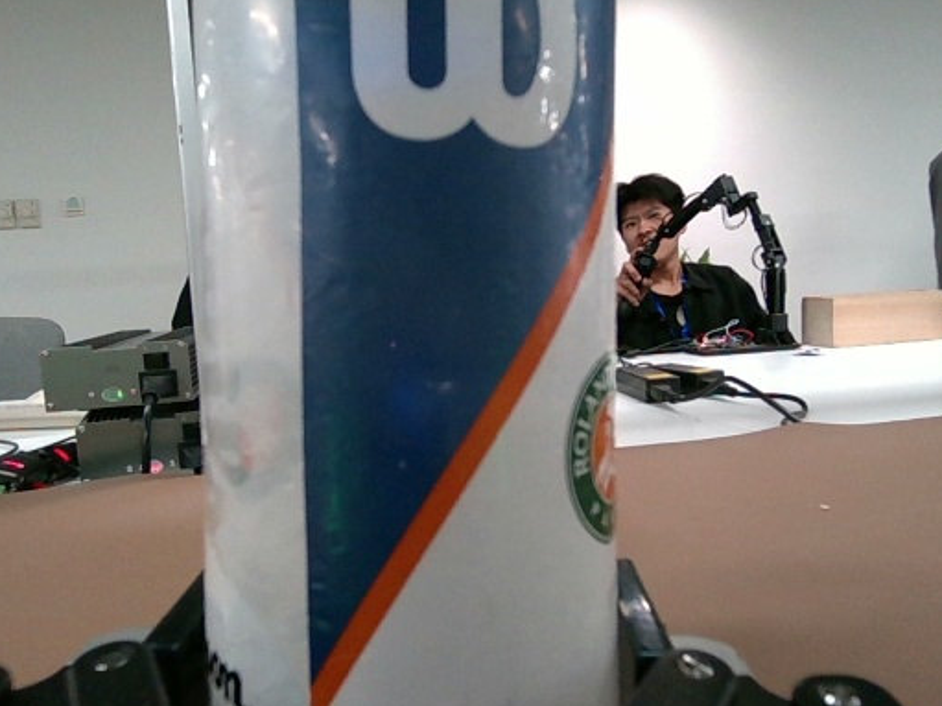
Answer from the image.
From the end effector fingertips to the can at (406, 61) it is 124 millimetres.
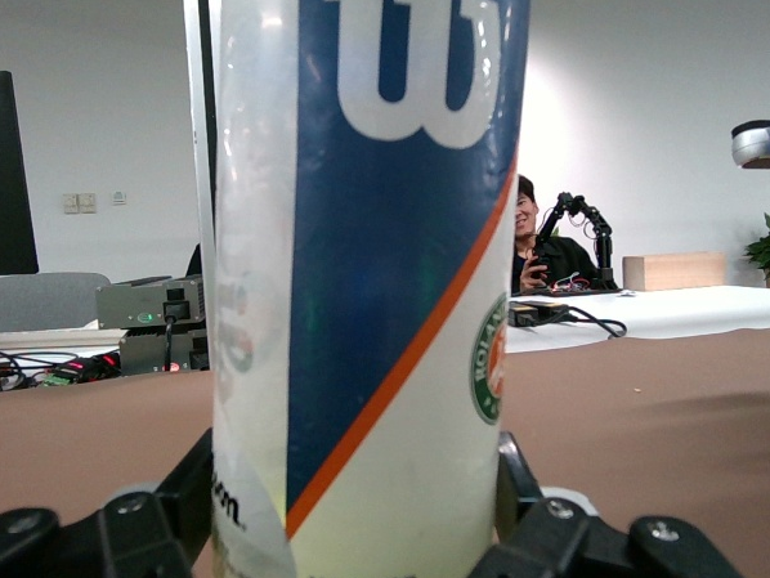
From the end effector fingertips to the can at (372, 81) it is 123 millimetres.
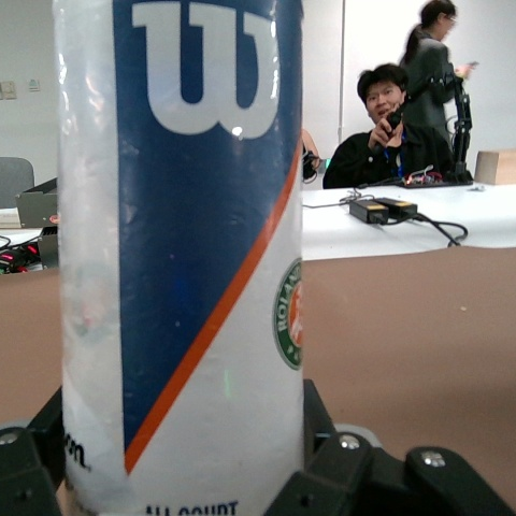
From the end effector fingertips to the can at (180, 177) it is 108 millimetres.
